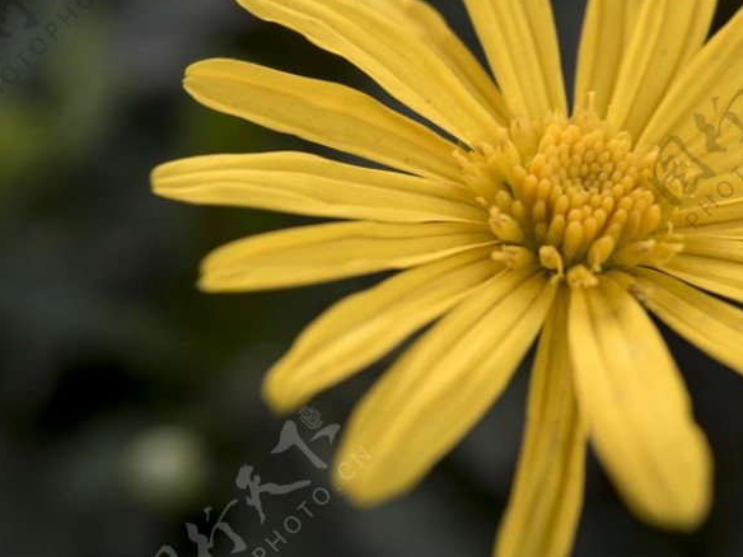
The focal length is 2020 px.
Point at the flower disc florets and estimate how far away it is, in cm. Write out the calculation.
Location: (573, 197)
Edges: (465, 158), (678, 242)
Span in pixels = sqrt((678 - 465)^2 + (242 - 158)^2) = 229 px
Real span ≈ 1.7 cm
Distance from the camera = focal length * real span / span in pixels = 2020 * 1.7 / 229 = 15.0 cm
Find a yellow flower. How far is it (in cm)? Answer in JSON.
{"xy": [575, 225], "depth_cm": 14.3}
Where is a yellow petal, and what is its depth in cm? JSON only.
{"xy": [542, 488], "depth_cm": 13.2}
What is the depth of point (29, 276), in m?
0.181
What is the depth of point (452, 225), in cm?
14.4
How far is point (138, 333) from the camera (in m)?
0.181
